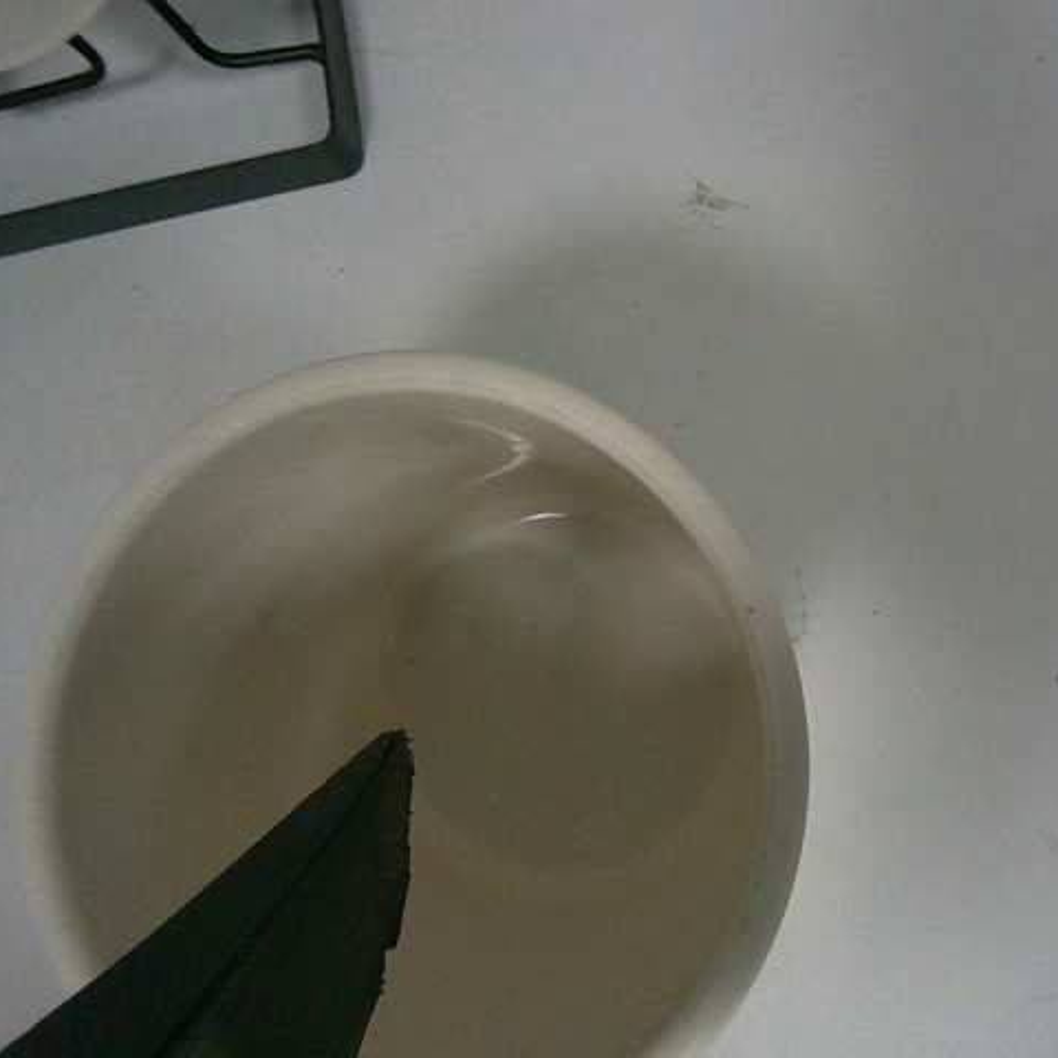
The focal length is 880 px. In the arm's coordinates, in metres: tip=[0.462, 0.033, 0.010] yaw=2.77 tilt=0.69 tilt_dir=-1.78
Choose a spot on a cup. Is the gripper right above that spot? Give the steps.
Cup: pixel (428, 545)
Spot straight below the gripper: (731, 736)
Error right in the picture ≈ -0.067 m
Error up in the picture ≈ 0.033 m
Picture right, in the arm's axes = (cos(yaw), sin(yaw)) = (cos(2.77), sin(2.77)) = (-0.932, 0.363)
Picture up, in the arm's axes = (-sin(yaw), cos(yaw)) = (-0.363, -0.932)
Move = error right · picture right + error up · picture up = -0.067 · (-0.932, 0.363) + 0.033 · (-0.363, -0.932) = (0.050, -0.055) m
New position = tip + move = (0.462, 0.033) + (0.050, -0.055) = (0.512, -0.022) m
Distance to move = √(0.050² + (-0.055)²) = 0.074 m
Lined up (within 0.02 m)? 0.074 ≥ 0.02, so no
